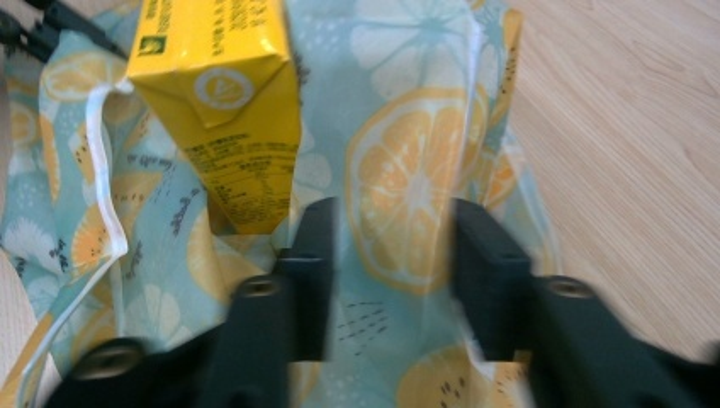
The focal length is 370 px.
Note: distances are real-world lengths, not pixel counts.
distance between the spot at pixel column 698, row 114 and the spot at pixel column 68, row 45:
338 millimetres
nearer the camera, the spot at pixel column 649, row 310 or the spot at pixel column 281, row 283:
the spot at pixel column 281, row 283
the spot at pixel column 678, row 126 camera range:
211 millimetres
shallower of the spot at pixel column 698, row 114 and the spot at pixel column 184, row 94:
the spot at pixel column 184, row 94
